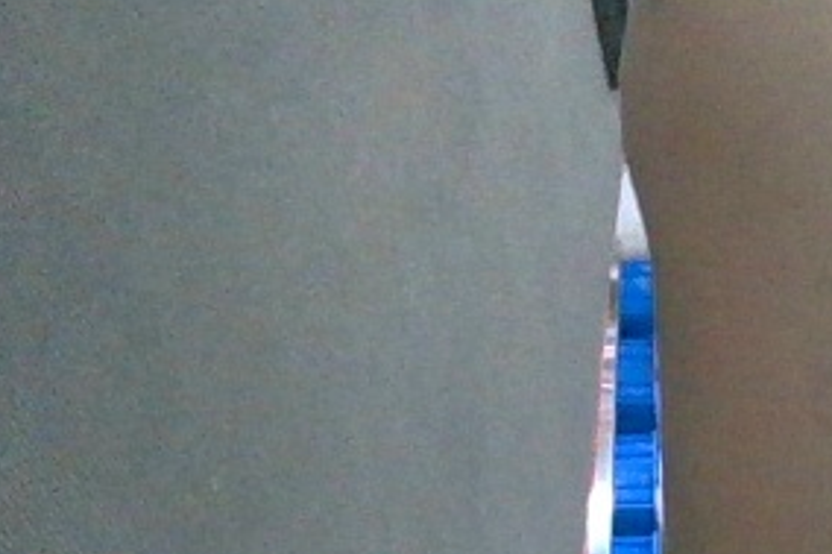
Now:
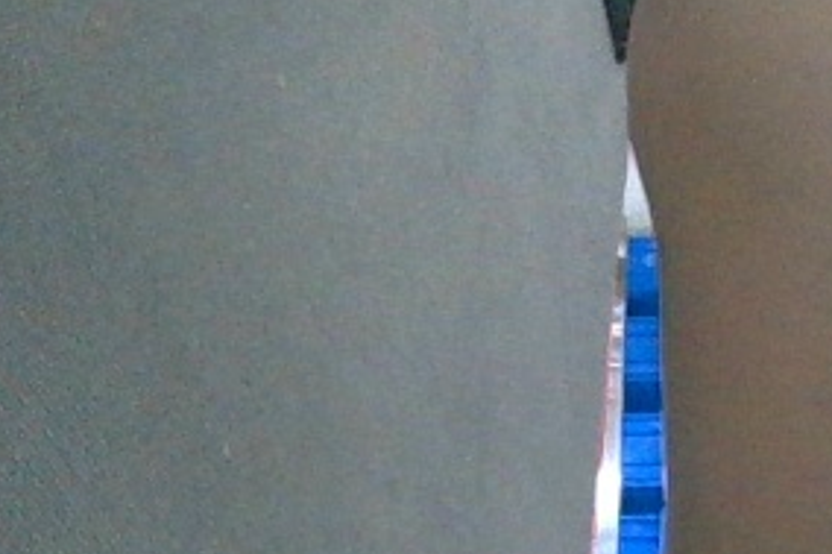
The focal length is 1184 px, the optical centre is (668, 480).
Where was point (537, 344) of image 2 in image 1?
[529, 370]
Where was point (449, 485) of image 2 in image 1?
[440, 513]
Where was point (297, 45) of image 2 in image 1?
[291, 79]
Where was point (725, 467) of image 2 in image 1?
moved
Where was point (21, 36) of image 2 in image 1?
[15, 77]
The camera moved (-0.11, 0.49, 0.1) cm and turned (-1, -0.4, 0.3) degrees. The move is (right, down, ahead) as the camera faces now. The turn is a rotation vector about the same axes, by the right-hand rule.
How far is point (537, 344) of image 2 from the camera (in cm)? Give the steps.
In image 1: (529, 370)
Lens distortion: small
Without the rotation = (529, 370) rotated by (1, 0.4, -0.3) degrees = (537, 350)
Shift in y = 350 - 344 = 6 px, too small to triangulate
Depth by eye ≈ 79.1 cm
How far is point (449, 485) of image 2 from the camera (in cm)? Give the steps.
In image 1: (440, 513)
Lens distortion: small
Without the rotation = (440, 513) rotated by (1, 0.4, -0.3) degrees = (449, 493)
Shift in y = 493 - 485 = 8 px, too small to triangulate
Depth by eye ≈ 57.2 cm
